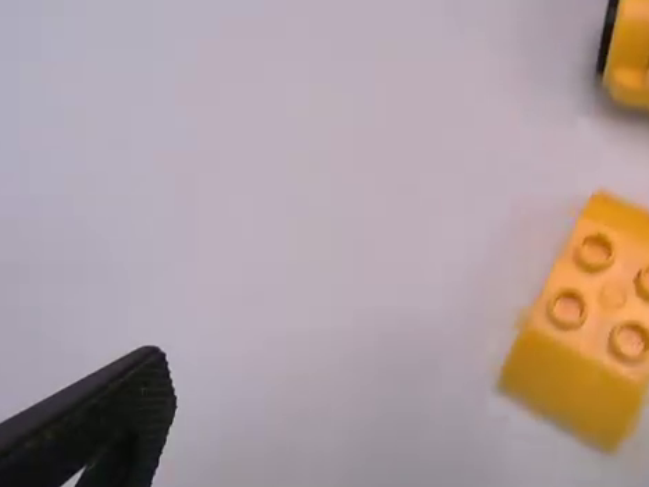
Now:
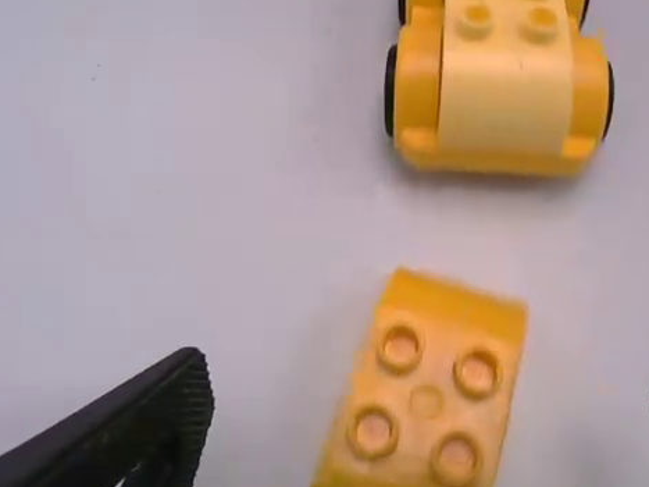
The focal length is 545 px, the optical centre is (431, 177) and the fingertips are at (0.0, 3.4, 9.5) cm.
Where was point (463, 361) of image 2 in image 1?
[647, 270]
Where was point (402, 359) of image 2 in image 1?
[595, 261]
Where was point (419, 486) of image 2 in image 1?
[599, 353]
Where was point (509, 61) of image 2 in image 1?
out of view
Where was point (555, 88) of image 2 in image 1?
out of view
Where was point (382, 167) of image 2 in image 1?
[586, 102]
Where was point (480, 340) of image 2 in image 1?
out of view
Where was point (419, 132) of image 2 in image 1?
[630, 73]
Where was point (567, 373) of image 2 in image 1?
out of view
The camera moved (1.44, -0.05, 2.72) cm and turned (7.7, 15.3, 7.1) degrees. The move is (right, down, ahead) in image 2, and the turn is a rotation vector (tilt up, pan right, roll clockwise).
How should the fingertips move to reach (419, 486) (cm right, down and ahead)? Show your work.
Same point in image 1: (599, 353)
Lens distortion: small
Without the rotation = (599, 353) rotated by (-7.7, -15.3, -7.1) degrees = (478, 413)
Parallax in y = 413 - 486 = -73 px
Pixels from centre = 413 - 177 = 236 px
Depth = (focal length * move down - pixels from centre * move ahead) / parallax = (545 * (-0.05) - 236 * 2.72) / (-73) = (-27.25 - 641.92) / (-73) = -669.17 / (-73) = 9.2 cm
Right of the camera = (x - centre x) * depth / focal length = (419 - 431) * 9.2 / 545 = -0.2 cm
Down from the camera = (y - centre y) * depth / focal length = (486 - 177) * 9.2 / 545 = 5.2 cm
From the fingertips = (right, down, depth) - fingertips = (-0.2, 5.2, 9.2) - (0.0, 3.4, 9.5) = (-0.2, 1.8, -0.3) cm
Would the fingertips close on that exact spot? maybe
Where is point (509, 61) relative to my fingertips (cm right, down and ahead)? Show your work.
Same point in image 1: out of view, so can't triangulate
Estimated depth ≈ 13.4 cm
Right of the camera = (x - centre x) * depth / focal length = (509 - 431) * 13.4 / 545 = 1.9 cm
Down from the camera = (y - centre y) * depth / focal length = (61 - 177) * 13.4 / 545 = -2.9 cm
From the fingertips = (right, down, depth) - fingertips = (1.9, -2.9, 13.4) - (0.0, 3.4, 9.5) = (1.9, -6.3, 3.9) cm
Would the fingertips close on that exact spot? no
